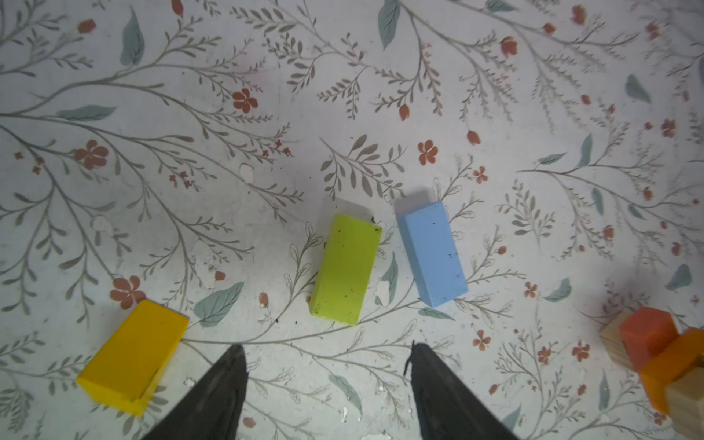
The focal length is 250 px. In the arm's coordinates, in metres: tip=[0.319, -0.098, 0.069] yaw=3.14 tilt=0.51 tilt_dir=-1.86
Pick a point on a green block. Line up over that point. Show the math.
Green block: at (345, 269)
Spot straight below the gripper: (315, 311)
Gap right in the image ~ 0.018 m
Gap up in the image ~ 0.022 m
Image right, in the arm's axes = (cos(yaw), sin(yaw)) = (cos(3.14), sin(3.14)) = (-1.000, 0.002)
Image up, in the arm's axes = (-sin(yaw), cos(yaw)) = (-0.002, -1.000)
Move = gap right * image right + gap up * image up = 0.018 * (-1.000, 0.002) + 0.022 * (-0.002, -1.000) = (-0.018, -0.022) m
Goal = tip + move = (0.319, -0.098) + (-0.018, -0.022) = (0.301, -0.120) m
Distance to move = sqrt((-0.018)**2 + (-0.022)**2) = 0.028 m
Lined up before moving (within 0.02 m)? 0.028 >= 0.02, so no
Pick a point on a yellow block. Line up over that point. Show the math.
Yellow block: at (134, 355)
Spot straight below the gripper: (315, 311)
Gap right in the image ~ -0.094 m
Gap up in the image ~ -0.015 m
Image right, in the arm's axes = (cos(yaw), sin(yaw)) = (cos(3.14), sin(3.14)) = (-1.000, 0.002)
Image up, in the arm's axes = (-sin(yaw), cos(yaw)) = (-0.002, -1.000)
Move = gap right * image right + gap up * image up = -0.094 * (-1.000, 0.002) + (-0.015) * (-0.002, -1.000) = (0.094, 0.015) m
Goal = tip + move = (0.319, -0.098) + (0.094, 0.015) = (0.413, -0.083) m
Distance to move = sqrt(0.094**2 + 0.015**2) = 0.095 m
Lined up before moving (within 0.02 m)? 0.095 >= 0.02, so no
